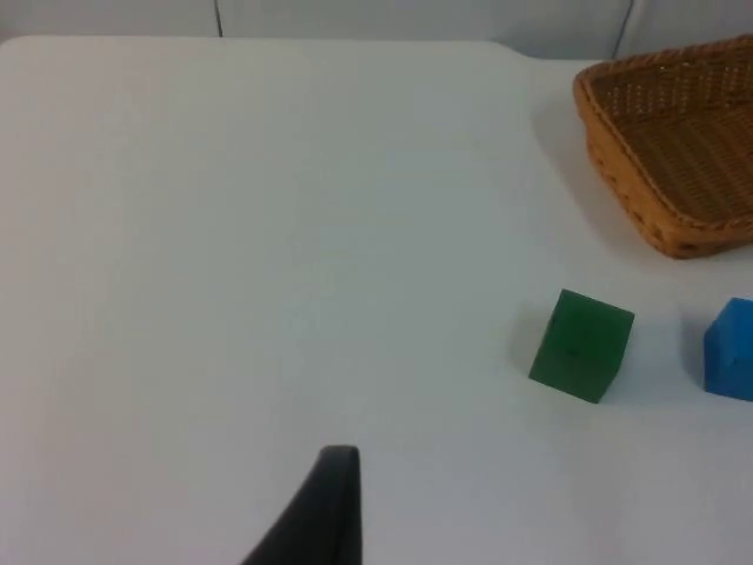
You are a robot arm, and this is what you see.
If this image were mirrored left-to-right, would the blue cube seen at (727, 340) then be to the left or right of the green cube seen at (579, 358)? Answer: left
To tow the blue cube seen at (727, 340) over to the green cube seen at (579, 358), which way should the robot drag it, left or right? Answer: left
